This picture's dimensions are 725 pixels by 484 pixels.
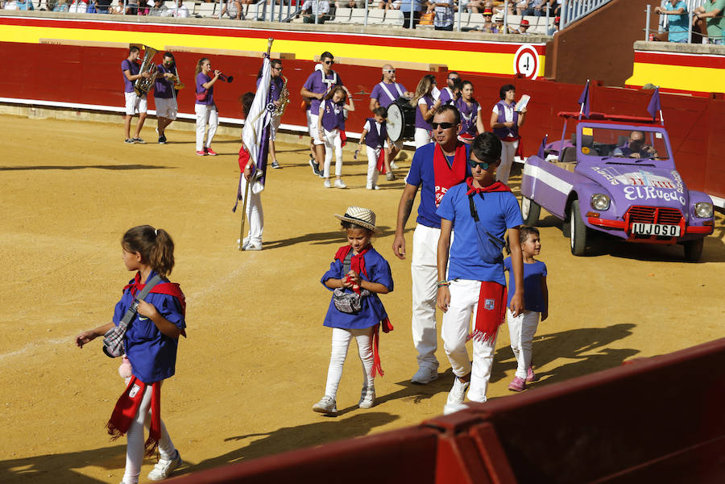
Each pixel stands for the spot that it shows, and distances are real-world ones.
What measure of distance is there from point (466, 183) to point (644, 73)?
17605mm

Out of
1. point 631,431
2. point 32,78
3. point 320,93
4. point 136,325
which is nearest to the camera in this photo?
point 631,431

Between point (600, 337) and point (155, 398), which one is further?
point (600, 337)

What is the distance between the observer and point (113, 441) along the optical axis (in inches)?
259

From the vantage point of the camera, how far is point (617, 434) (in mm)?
3789

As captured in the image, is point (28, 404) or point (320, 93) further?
point (320, 93)

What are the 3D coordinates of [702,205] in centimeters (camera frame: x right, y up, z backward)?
(453, 49, -1277)

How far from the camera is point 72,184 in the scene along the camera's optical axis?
52.7 ft

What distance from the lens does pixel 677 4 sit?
23.1 meters

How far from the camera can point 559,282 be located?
1161 centimetres

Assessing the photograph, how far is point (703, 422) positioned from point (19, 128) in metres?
22.1

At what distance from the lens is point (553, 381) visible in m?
7.91

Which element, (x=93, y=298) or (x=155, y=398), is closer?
(x=155, y=398)

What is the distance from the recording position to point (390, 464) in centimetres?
308

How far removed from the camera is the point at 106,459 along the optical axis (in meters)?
6.23

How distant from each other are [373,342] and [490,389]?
49.3 inches

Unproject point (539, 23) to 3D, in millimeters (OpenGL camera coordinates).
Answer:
(4823, 5944, -26172)

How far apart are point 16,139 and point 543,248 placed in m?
13.0

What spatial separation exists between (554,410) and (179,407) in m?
4.36

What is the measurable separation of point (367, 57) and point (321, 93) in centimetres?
995

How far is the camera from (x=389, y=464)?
3.07m

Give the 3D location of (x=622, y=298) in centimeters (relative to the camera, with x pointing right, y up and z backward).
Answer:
(298, -65, -1102)

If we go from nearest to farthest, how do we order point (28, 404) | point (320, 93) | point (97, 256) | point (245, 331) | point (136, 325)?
point (136, 325)
point (28, 404)
point (245, 331)
point (97, 256)
point (320, 93)
